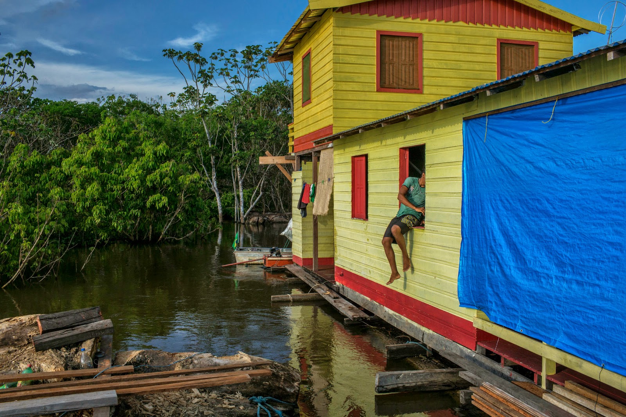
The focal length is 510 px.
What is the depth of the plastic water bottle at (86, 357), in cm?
668.8
